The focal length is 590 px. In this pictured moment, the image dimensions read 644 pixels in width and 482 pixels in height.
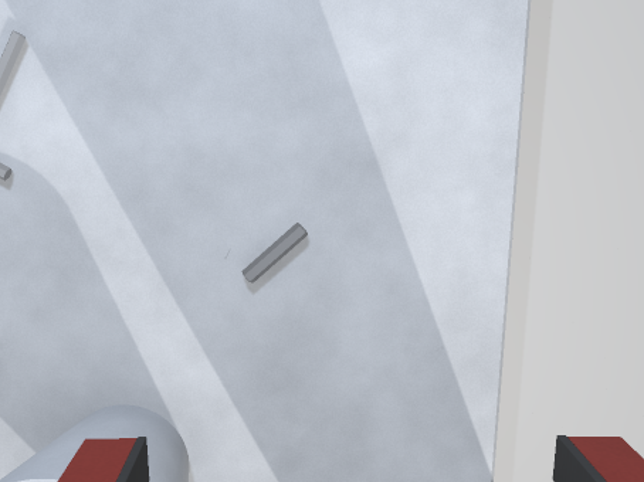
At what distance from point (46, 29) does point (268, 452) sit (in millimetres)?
226

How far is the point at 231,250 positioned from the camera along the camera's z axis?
0.901 ft

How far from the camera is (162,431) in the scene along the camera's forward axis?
0.889 feet

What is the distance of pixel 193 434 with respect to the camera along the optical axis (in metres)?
0.288

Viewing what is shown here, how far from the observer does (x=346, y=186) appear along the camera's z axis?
0.272m

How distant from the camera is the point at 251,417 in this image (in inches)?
11.34

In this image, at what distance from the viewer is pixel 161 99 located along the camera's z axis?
0.863ft

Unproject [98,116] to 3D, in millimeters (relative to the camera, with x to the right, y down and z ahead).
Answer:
(-102, -57, 263)

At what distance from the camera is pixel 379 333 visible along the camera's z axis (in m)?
0.284

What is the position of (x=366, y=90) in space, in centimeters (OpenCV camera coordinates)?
(2.0, -6.7, 26.6)

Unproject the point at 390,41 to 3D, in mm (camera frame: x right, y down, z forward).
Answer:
(30, -88, 263)

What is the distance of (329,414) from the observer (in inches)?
11.39

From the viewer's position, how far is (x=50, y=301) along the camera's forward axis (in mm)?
275
